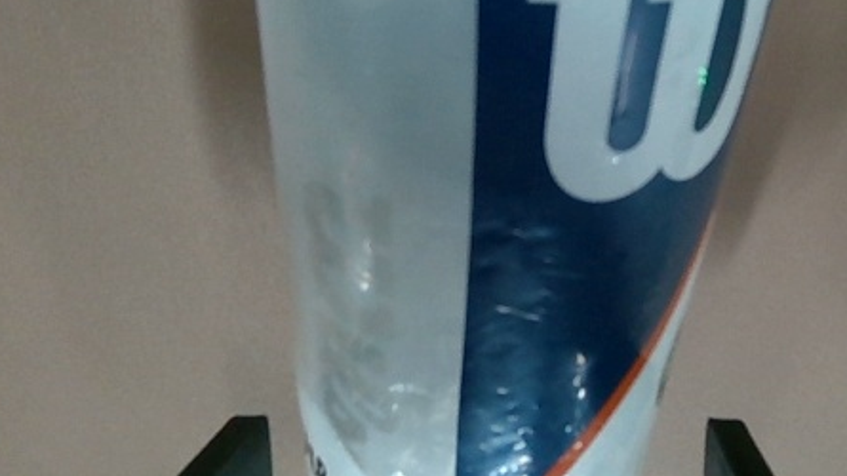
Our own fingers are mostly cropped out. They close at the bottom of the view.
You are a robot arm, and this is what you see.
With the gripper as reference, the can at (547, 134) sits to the right.
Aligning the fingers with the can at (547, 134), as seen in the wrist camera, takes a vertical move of 7 cm up.
